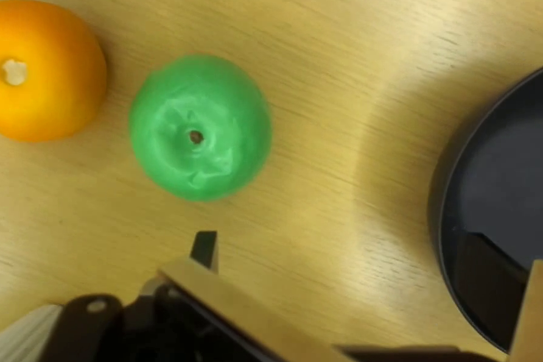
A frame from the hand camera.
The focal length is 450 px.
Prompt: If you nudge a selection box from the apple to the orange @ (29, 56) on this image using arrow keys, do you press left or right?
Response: left

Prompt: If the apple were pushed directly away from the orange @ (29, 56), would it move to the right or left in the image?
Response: right

